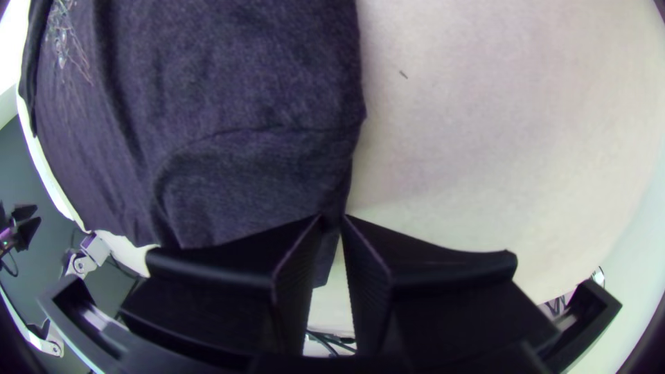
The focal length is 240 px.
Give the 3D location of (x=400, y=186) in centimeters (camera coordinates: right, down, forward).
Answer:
(3.1, 1.3, 10.8)

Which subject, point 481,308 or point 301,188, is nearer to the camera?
point 481,308

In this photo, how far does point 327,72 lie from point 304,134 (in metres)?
0.03

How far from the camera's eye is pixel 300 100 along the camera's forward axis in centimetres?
8.3

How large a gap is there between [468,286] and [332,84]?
0.07 m

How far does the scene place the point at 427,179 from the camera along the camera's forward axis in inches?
4.07

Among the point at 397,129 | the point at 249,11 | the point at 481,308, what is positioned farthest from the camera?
the point at 397,129

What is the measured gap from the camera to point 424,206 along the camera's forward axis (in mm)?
113

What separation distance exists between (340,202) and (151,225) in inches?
6.91

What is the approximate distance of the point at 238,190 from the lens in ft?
0.38

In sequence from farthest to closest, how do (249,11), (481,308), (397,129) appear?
(397,129), (249,11), (481,308)

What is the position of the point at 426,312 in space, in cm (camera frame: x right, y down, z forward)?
(1.7, 2.8, 3.5)

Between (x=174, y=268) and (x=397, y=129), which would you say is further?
(x=397, y=129)

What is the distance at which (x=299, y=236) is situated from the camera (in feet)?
0.22

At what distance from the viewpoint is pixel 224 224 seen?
0.14 m

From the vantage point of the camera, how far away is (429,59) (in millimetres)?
75

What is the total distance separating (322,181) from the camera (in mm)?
103

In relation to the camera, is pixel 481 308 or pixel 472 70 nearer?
pixel 481 308

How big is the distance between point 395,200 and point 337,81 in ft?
0.21

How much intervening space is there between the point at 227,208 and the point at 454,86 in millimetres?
130

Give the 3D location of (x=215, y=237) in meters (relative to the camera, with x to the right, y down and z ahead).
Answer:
(-0.084, 0.056, 0.148)

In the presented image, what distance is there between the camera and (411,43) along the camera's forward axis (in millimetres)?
73

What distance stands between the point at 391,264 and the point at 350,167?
0.06 metres
